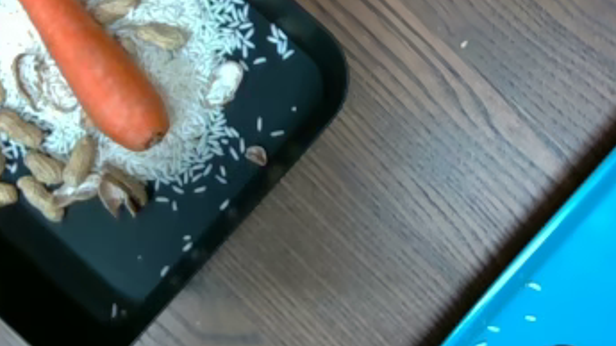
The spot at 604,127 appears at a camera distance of 26.9 cm.
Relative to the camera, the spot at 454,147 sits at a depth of 27.1 cm.
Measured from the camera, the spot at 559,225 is 26.3 cm away.
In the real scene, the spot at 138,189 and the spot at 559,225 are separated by 19.1 cm, point to point.
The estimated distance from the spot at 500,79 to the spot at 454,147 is 3.6 cm.
